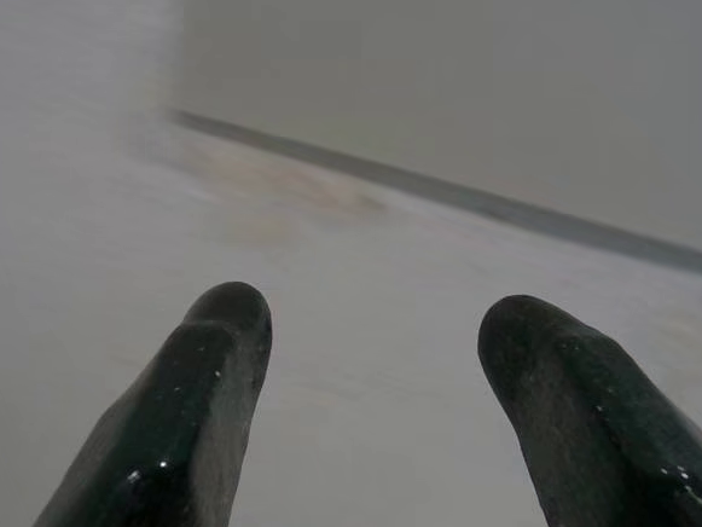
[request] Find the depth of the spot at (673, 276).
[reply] approximately 23.5 centimeters
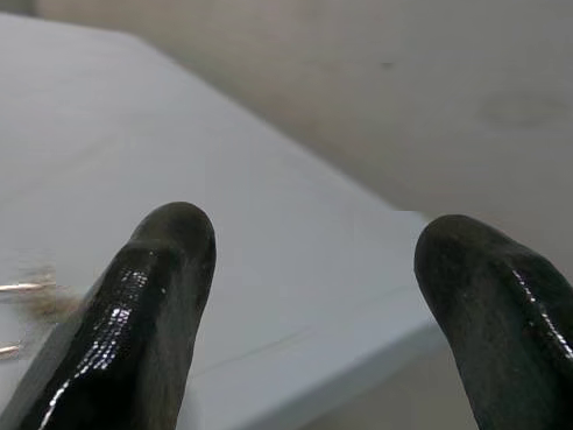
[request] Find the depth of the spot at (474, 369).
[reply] approximately 8.2 centimeters
